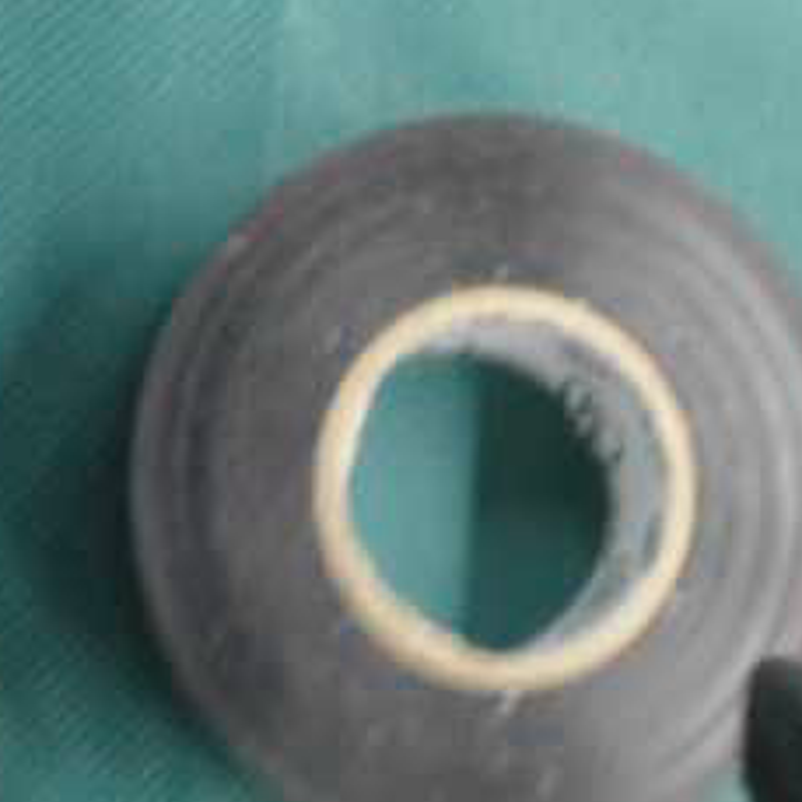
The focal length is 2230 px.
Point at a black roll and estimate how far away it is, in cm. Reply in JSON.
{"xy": [537, 246], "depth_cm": 20.6}
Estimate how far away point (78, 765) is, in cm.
21.3
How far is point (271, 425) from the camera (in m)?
0.201
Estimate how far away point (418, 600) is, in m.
0.221
